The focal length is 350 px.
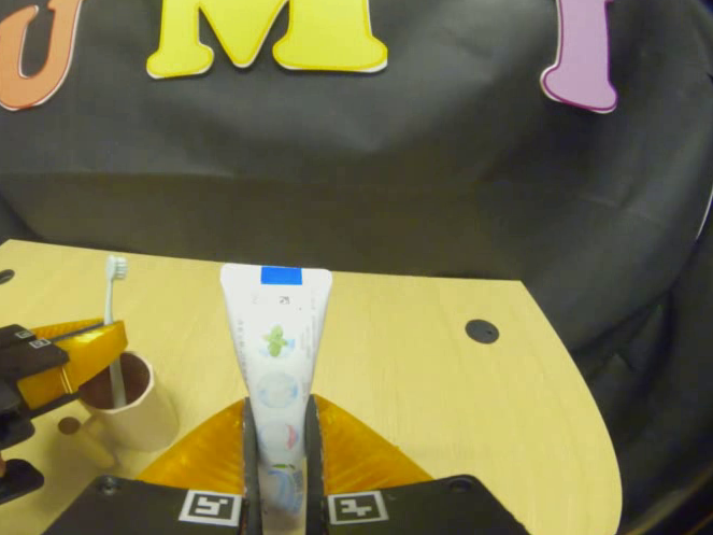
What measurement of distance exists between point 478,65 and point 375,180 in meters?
0.230

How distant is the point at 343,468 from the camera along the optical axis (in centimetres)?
8.9

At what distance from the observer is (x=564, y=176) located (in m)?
0.443

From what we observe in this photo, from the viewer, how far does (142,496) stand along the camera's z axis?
2.15 inches

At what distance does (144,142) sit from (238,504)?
51.1cm

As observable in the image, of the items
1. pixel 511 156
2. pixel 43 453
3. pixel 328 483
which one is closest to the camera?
pixel 328 483

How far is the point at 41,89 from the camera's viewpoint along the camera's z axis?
0.311 m

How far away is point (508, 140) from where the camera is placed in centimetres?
41.2

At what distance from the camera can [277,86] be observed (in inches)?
14.69

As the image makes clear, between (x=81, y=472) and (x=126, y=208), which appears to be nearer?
(x=81, y=472)

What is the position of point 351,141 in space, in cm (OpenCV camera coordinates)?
(-0.2, -18.0, 41.3)

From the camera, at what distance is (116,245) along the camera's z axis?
1.652 feet

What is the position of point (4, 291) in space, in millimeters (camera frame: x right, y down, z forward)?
(-584, 57, 352)

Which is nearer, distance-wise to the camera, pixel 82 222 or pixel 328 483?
pixel 328 483

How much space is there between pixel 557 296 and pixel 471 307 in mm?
221

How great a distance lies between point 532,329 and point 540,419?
18.0cm

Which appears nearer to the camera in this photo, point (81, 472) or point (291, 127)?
point (81, 472)

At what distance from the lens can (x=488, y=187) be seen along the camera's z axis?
45.9 cm

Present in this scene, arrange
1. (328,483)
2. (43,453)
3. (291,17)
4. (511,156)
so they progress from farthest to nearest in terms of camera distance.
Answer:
(511,156) > (291,17) > (43,453) > (328,483)

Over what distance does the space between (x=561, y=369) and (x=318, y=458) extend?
467 millimetres

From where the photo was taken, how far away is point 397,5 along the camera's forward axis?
1.030 ft

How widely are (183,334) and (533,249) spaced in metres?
0.555

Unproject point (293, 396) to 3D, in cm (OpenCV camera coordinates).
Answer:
(-2.3, 5.7, 12.4)
